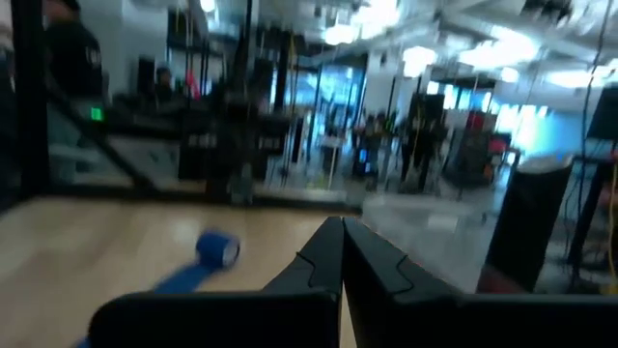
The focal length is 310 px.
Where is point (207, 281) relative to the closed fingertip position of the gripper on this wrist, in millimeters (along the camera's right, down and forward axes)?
(-157, 130, 326)

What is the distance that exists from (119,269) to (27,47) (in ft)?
1.52

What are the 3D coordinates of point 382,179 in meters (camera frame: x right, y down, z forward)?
(1.090, 0.058, 4.844)

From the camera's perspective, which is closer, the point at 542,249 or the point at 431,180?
the point at 542,249

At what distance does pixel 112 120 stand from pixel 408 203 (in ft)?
3.37

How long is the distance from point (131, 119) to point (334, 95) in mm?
3967

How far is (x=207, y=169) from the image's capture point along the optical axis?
0.72 metres

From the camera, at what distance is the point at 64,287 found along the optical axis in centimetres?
37.7

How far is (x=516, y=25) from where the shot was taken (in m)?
4.22

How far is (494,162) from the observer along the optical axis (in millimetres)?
4273

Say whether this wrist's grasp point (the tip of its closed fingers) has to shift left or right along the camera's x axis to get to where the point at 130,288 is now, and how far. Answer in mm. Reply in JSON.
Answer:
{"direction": "left", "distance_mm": 241}

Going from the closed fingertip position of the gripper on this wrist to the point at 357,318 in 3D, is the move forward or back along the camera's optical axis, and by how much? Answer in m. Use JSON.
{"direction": "back", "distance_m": 0.026}

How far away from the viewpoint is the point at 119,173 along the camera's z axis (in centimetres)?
79.8

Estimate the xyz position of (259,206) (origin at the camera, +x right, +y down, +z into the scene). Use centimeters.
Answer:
(-13.0, 7.5, 76.8)

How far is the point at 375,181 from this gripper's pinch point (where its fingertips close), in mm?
4851

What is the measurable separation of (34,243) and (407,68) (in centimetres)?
492.6

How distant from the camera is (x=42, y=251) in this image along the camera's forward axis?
442 mm

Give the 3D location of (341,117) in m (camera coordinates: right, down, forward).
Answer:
(0.447, -0.890, 4.812)

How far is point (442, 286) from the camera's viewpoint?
0.199ft

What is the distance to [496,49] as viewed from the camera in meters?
4.44

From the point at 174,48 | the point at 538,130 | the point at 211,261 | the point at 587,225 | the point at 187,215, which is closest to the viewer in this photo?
the point at 211,261

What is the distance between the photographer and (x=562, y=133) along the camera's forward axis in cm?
427.0

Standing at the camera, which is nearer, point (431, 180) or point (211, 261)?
point (211, 261)

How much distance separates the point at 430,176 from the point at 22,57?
4752 mm

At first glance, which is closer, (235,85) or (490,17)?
(235,85)

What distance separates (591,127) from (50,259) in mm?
3144

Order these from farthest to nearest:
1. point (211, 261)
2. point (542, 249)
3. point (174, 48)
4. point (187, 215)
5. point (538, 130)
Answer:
point (538, 130), point (174, 48), point (542, 249), point (187, 215), point (211, 261)
